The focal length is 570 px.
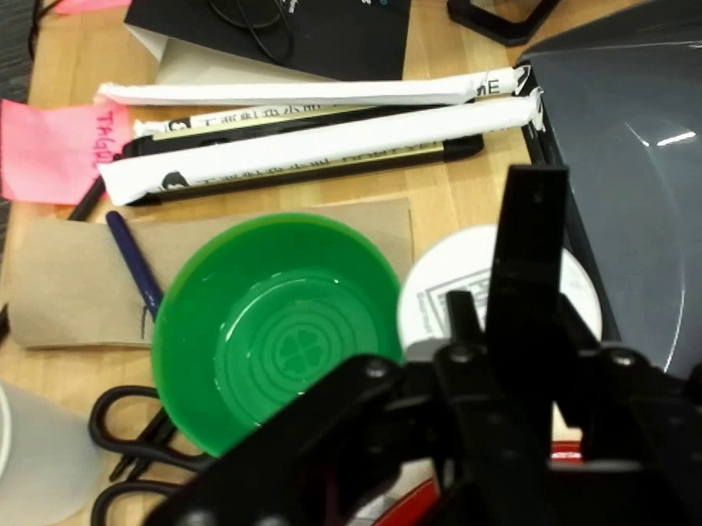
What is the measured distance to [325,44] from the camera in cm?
37.8

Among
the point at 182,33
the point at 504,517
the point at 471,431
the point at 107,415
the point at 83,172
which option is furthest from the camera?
the point at 83,172

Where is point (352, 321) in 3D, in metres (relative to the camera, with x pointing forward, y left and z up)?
(0.310, -0.001, -0.032)

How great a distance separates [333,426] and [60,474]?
9.06 inches

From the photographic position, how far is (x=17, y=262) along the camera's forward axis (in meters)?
0.36

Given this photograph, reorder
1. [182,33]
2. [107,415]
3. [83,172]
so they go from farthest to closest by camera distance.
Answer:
[83,172], [182,33], [107,415]

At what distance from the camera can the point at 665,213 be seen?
30.5 centimetres

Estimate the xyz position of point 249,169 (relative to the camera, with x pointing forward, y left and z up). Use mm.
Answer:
(340, 59, 54)

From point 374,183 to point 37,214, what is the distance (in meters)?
0.21

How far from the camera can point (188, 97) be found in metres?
0.37

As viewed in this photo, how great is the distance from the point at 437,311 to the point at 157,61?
30.2cm

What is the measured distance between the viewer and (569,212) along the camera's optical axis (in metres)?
0.32

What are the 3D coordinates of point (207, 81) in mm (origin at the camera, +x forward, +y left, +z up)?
(394, 95, 122)

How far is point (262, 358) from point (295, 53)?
0.642 feet

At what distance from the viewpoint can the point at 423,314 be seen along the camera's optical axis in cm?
22.4

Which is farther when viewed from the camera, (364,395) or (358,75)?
(358,75)

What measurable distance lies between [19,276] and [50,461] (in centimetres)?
13.1

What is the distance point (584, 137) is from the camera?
13.13 inches

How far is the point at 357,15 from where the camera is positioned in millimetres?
392

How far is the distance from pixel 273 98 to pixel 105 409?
19.9cm

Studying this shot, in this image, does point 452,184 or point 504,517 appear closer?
point 504,517

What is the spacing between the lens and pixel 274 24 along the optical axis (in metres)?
0.38
